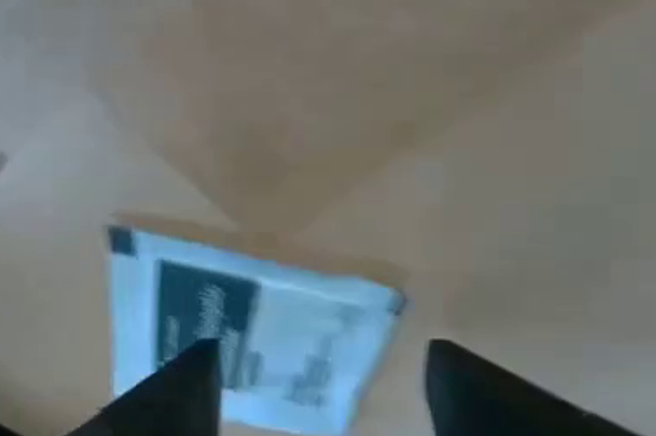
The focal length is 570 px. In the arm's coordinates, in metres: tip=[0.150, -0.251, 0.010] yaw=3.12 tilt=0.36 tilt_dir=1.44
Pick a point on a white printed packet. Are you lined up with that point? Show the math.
White printed packet: pixel (300, 321)
Where the gripper would land: (331, 345)
Offset right in the image ≈ -0.006 m
Offset up in the image ≈ 0.007 m
Image right, in the arm's axes = (cos(yaw), sin(yaw)) = (cos(3.12), sin(3.12)) = (-1.000, 0.022)
Image up, in the arm's axes = (-sin(yaw), cos(yaw)) = (-0.022, -1.000)
Move = offset right × image right + offset up × image up = -0.006 × (-1.000, 0.022) + 0.007 × (-0.022, -1.000) = (0.006, -0.007) m
Target = tip + move = (0.150, -0.251) + (0.006, -0.007) = (0.156, -0.258) m
Distance to move = √(0.006² + (-0.007)²) = 0.009 m
Lined up (within 0.02 m)? 0.009 < 0.02, so yes
